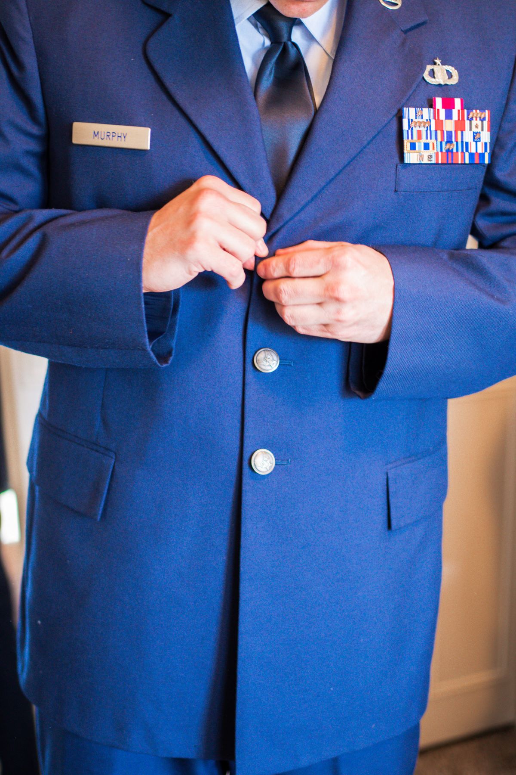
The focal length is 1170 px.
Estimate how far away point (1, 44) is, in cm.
115.1
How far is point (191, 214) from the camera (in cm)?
107.2
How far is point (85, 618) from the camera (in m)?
1.189
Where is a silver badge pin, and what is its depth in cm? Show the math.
Location: (111, 135)
Opposite edges: (72, 131), (150, 139)
Size in the image = sqrt((150 - 72)**2 + (139 - 131)**2) = 78 px
Real size ~ 7.5 cm
Distance from the camera = focal length * real size / size in the image = 1170 * 7.5 / 78 = 112.5 cm
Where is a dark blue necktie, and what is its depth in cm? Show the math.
Location: (283, 95)
Opposite edges: (269, 2), (281, 190)
Size in the image = sqrt((281 - 269)**2 + (190 - 2)**2) = 188 px
Real size ~ 18.5 cm
Distance from the camera = focal length * real size / size in the image = 1170 * 18.5 / 188 = 115.1 cm
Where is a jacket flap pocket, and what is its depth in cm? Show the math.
Location: (69, 468)
Opposite edges: (33, 432), (103, 505)
Size in the image = sqrt((103 - 33)**2 + (505 - 432)**2) = 101 px
Real size ~ 10.2 cm
Distance from the camera = focal length * real size / size in the image = 1170 * 10.2 / 101 = 118.2 cm
